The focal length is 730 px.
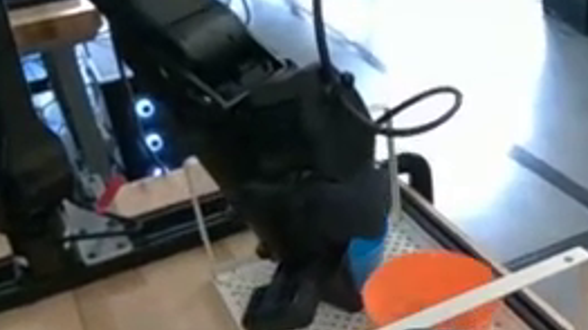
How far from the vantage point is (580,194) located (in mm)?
2341

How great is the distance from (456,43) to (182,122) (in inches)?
129.64

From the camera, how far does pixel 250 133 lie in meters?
0.500

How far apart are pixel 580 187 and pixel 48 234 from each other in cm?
202.4

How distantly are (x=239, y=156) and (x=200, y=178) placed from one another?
1.371 feet

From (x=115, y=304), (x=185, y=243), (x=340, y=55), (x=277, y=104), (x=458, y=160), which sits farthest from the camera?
(x=340, y=55)

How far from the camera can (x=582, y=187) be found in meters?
2.377

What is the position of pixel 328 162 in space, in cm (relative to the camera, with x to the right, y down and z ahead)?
(2.5, -0.1, 49.3)

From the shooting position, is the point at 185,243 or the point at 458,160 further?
the point at 458,160

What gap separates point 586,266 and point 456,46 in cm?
323.3

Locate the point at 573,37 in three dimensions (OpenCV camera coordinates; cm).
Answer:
(137.5, -63.0, 353.8)

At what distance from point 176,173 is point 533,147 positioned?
1.988 metres

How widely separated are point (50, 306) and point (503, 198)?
186.9cm

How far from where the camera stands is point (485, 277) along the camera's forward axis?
25.04 inches

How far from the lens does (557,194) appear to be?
235.5 cm

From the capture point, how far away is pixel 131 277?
2.563 feet

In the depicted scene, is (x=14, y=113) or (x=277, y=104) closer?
(x=277, y=104)

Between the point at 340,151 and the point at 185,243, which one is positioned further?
the point at 185,243

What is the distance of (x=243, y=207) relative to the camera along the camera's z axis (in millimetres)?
543

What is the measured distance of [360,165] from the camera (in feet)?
1.669

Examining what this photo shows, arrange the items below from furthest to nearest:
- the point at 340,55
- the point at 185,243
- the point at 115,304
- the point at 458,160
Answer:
the point at 340,55, the point at 458,160, the point at 185,243, the point at 115,304

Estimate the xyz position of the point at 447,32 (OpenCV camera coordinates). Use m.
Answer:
(0.796, -0.674, 3.773)

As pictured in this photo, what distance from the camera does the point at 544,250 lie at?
2.100m
